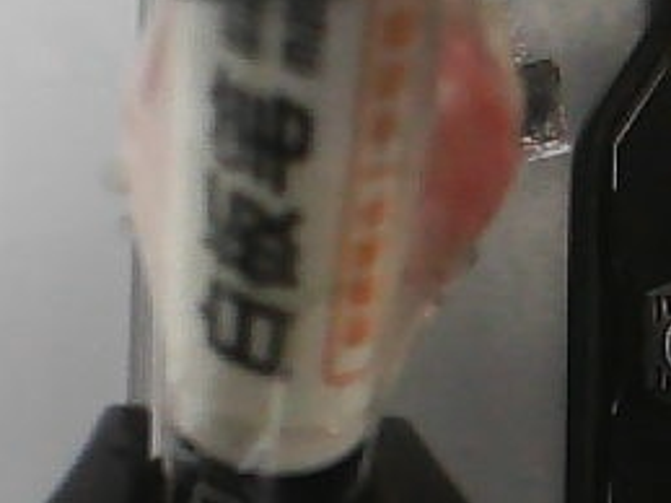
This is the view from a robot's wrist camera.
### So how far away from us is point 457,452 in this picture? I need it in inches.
Point 457,452 sits about 40.5 in away.

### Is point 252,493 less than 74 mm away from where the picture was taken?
No.

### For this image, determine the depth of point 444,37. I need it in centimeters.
It's 8.4 cm away.

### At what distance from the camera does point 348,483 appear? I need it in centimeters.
Depth: 10.3 cm.

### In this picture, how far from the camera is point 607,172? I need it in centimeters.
Roughly 95.3 cm.

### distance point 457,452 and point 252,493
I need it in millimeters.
The distance is about 945 mm.

